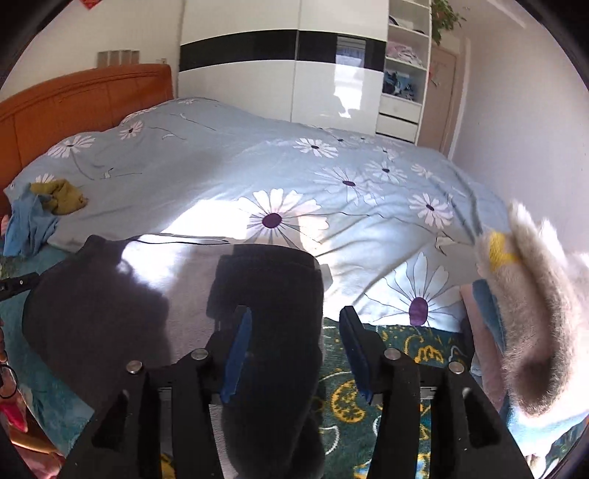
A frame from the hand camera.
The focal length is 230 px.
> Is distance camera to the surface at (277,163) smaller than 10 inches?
no
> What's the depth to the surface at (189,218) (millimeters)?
roughly 385 millimeters
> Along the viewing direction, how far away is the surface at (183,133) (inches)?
roughly 36 inches
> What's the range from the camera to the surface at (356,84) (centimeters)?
roughly 134 centimeters
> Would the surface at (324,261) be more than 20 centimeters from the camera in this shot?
yes
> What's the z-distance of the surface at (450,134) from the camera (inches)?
roughly 96 inches
